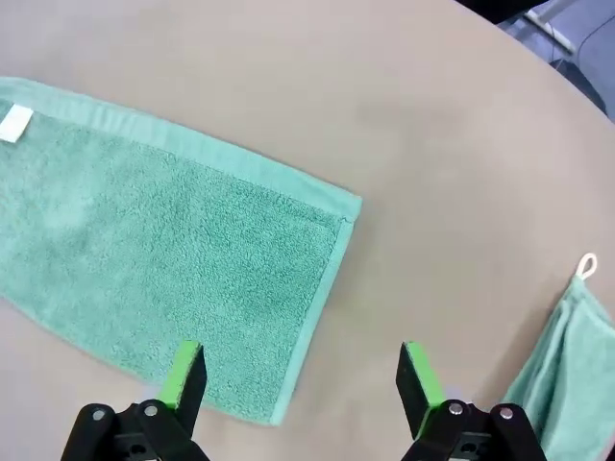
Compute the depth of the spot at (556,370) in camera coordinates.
Approximately 0.205m
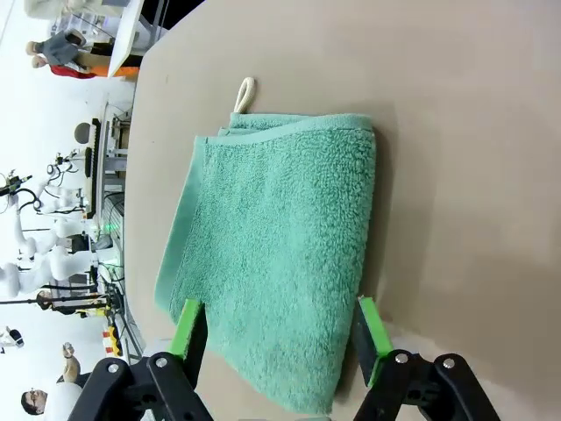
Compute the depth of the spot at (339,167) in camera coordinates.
Approximately 0.150m
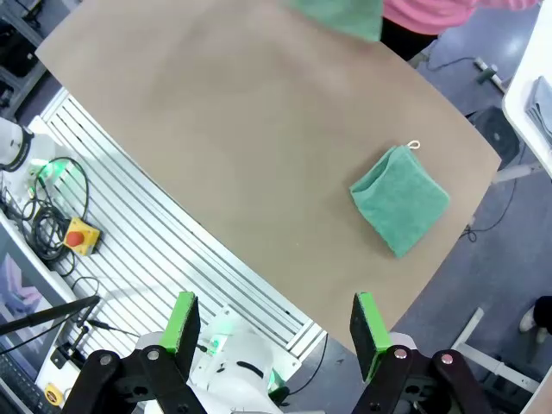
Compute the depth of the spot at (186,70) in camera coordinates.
Approximately 0.631m
